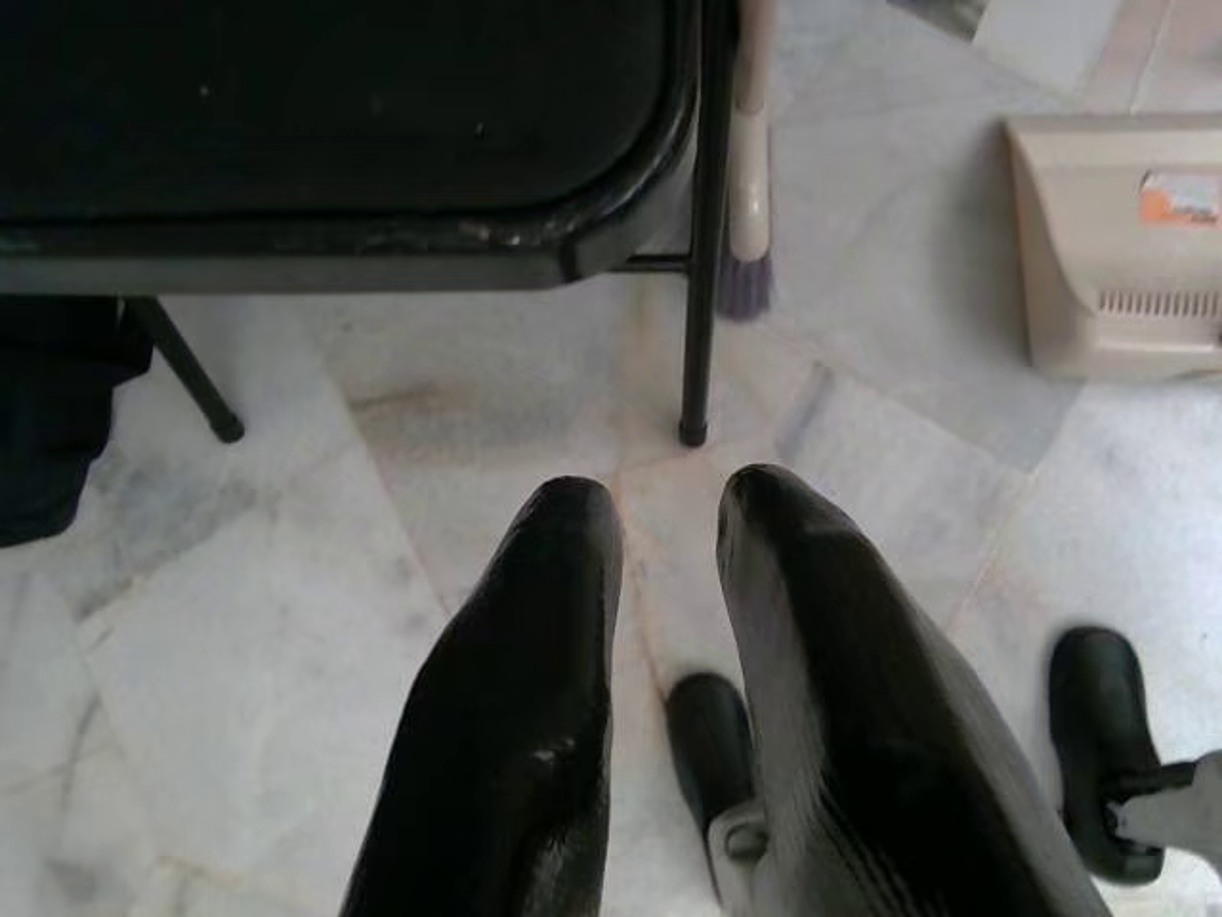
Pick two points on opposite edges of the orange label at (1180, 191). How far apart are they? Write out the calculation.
Real size ~ 4.5 cm
Edges: (1180, 172), (1180, 224)
Size in pixels = 224 - 172 = 52 px
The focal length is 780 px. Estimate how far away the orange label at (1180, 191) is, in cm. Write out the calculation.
Depth = focal length * real size / size in pixels = 780 * 4.5 / 52 = 67.5 cm
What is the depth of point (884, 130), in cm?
69.2
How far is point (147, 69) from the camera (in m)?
0.283
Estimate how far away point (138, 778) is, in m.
0.661
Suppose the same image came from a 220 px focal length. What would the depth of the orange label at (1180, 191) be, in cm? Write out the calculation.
Depth = focal length * real size / size in pixels = 220 * 4.5 / 52 = 19.0 cm
